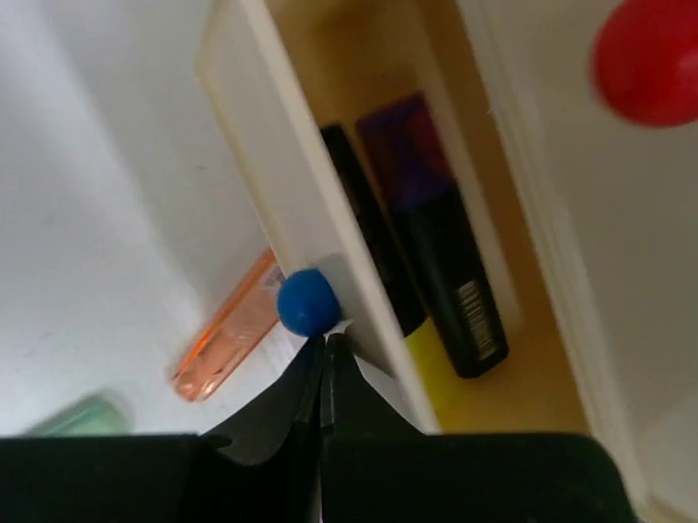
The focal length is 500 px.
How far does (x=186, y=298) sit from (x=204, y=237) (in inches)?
1.20

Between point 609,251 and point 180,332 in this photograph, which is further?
point 180,332

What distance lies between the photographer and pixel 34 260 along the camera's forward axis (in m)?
0.213

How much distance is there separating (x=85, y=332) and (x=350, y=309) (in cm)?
15.4

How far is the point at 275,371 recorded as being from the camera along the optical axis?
261mm

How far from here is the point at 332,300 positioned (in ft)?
0.440

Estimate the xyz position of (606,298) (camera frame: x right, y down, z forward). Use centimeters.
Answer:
(5.4, 0.8, 10.4)

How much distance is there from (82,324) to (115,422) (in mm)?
47

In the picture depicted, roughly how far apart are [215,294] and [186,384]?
4.5cm

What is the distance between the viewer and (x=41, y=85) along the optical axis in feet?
0.680

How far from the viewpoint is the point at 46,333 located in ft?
0.716

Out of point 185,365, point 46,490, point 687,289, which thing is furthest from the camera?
point 185,365

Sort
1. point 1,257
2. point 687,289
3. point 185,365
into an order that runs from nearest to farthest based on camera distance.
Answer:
point 687,289 < point 1,257 < point 185,365

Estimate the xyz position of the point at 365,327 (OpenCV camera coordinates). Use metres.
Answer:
(0.004, 0.016, 0.123)

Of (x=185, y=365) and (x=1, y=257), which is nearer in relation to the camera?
(x=1, y=257)

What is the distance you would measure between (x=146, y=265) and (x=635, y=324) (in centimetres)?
20.1

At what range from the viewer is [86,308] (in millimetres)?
223

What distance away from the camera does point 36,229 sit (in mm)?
212

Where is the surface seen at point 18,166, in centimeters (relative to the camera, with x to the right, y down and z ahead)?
(-13.8, -4.0, 20.8)

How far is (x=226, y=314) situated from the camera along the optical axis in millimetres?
239

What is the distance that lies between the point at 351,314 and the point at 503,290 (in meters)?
0.090

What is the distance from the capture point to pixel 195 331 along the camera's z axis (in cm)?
24.2

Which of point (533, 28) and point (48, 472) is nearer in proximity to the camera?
point (48, 472)
